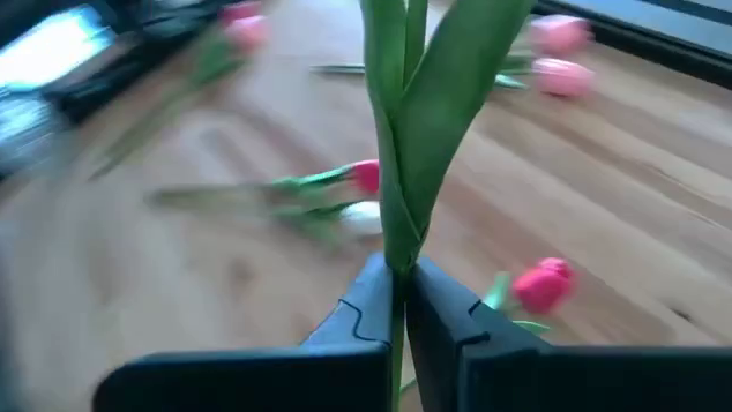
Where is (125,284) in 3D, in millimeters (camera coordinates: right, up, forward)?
(-279, -91, 436)

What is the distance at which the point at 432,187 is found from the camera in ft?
0.314

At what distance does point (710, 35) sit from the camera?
15.27 inches

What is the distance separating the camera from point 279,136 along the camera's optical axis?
0.490m

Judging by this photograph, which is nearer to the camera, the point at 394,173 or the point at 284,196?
the point at 394,173

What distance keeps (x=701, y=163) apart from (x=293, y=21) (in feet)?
1.876

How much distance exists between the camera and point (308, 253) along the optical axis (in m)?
0.394

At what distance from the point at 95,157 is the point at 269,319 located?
1.364 ft

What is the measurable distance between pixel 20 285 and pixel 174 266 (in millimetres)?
226

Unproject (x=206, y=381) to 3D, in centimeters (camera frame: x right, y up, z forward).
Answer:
(-1.5, -1.6, 3.5)

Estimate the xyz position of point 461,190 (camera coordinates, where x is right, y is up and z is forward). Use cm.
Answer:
(9.8, 1.5, 38.4)

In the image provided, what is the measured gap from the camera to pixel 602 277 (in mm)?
310

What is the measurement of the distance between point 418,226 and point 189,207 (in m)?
0.438

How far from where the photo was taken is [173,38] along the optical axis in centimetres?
64.2

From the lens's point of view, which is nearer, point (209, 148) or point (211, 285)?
point (211, 285)

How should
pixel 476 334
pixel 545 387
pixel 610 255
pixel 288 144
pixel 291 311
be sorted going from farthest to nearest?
pixel 288 144 → pixel 291 311 → pixel 610 255 → pixel 476 334 → pixel 545 387

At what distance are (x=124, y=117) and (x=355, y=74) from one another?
38.4cm

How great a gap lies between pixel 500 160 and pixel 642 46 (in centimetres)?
20.5

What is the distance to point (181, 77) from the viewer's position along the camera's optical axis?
615 millimetres

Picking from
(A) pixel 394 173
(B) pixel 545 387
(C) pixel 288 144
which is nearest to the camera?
(B) pixel 545 387

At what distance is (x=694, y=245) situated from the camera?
0.994 ft

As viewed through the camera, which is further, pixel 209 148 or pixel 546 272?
pixel 209 148

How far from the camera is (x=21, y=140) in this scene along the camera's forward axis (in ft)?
1.678
